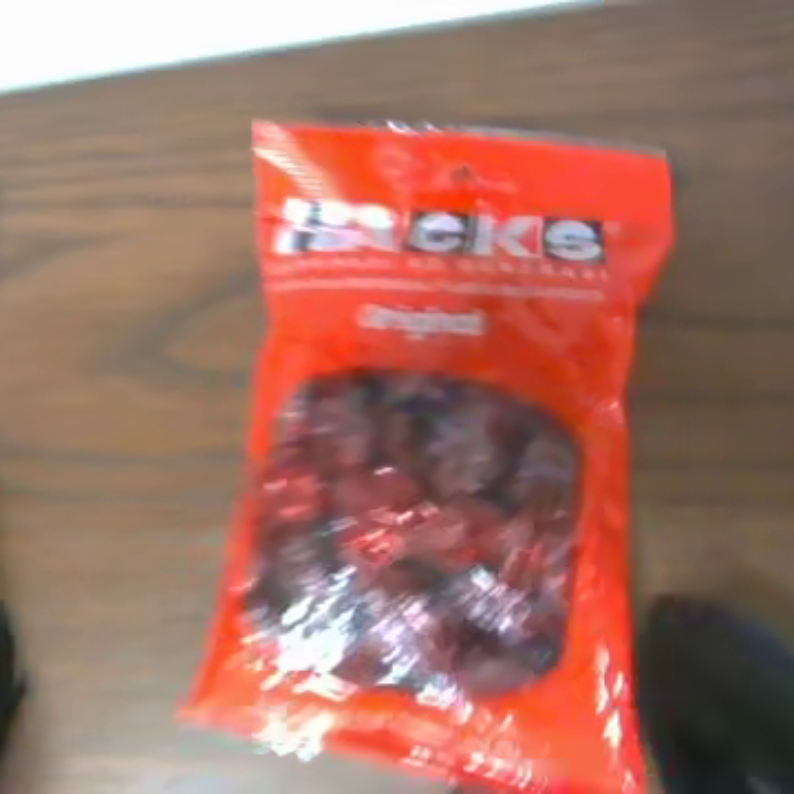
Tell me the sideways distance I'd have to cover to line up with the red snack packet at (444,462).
Right 0.031 meters.
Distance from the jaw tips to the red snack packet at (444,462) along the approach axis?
Approx. 0.079 meters.
